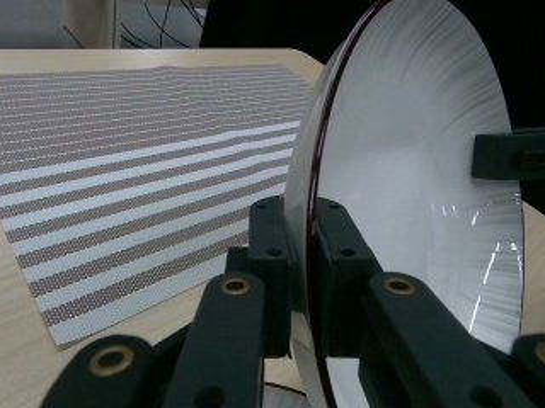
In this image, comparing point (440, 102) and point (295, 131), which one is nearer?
point (440, 102)

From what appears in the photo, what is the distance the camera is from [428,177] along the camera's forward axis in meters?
0.185

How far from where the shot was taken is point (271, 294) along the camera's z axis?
0.253 ft

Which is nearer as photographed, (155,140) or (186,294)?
(186,294)

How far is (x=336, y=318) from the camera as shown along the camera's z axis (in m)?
0.076

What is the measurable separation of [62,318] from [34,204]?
0.317 feet

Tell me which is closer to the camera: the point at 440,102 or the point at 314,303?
the point at 314,303

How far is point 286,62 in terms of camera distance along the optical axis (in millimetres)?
634

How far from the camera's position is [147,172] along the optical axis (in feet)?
1.049

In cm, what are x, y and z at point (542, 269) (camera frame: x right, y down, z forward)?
(29.3, 7.1, 40.4)

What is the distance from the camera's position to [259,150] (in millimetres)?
400

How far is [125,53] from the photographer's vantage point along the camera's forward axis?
1.559 feet

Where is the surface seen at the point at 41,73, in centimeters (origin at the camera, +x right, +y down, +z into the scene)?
(-24.3, -13.7, 38.2)

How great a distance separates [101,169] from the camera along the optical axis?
306 millimetres

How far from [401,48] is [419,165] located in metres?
0.060

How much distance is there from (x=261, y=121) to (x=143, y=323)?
292 mm

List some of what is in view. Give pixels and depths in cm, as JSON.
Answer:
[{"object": "plate", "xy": [416, 196], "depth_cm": 18.0}]

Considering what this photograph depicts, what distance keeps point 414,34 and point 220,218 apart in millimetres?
206
